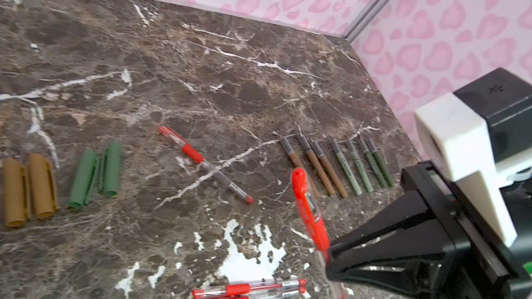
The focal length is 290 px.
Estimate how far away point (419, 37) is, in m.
0.793
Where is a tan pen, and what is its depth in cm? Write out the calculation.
Position in the image: (316, 145)
Endpoints: (312, 139), (346, 197)
Span in the image = √((346 − 312)² + (197 − 139)²) = 67 px
Real span ≈ 11.5 cm
Depth = focal length × real span / span in the image = 290 × 11.5 / 67 = 49.8 cm
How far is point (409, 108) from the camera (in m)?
0.844
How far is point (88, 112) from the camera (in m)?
0.329
